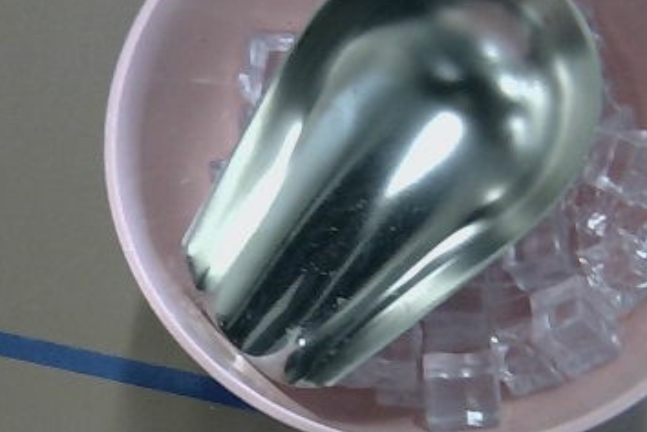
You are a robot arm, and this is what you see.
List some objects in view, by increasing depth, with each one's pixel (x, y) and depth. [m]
clear ice cube: [572, 324], 0.286 m
clear ice cube: [523, 368], 0.289 m
clear ice cube: [461, 390], 0.289 m
clear ice cube: [395, 368], 0.289 m
clear ice cube: [412, 398], 0.291 m
clear ice cube: [468, 299], 0.292 m
clear ice cube: [445, 330], 0.292 m
clear ice cube: [501, 297], 0.294 m
clear ice cube: [541, 257], 0.294 m
clear ice cube: [616, 118], 0.296 m
clear ice cube: [589, 209], 0.301 m
clear ice cube: [265, 50], 0.316 m

